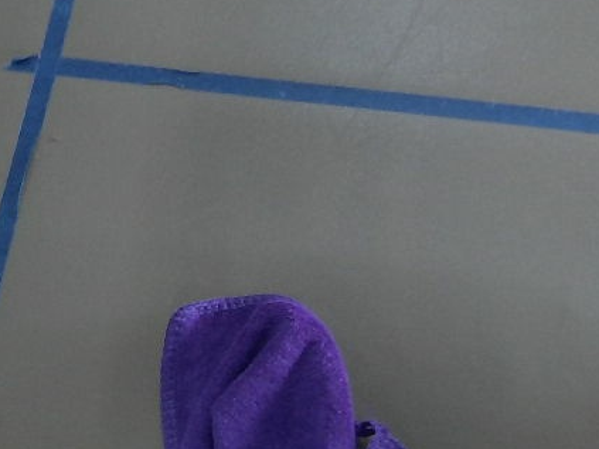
Point (153, 310): more than 67 cm from the lens or not? Reply YES or NO.
NO
For this image, determine the depth of point (483, 354).
Roughly 27.2 cm.
Who is nearer to the camera, point (269, 332) or point (560, 53)?
The closer one is point (269, 332).
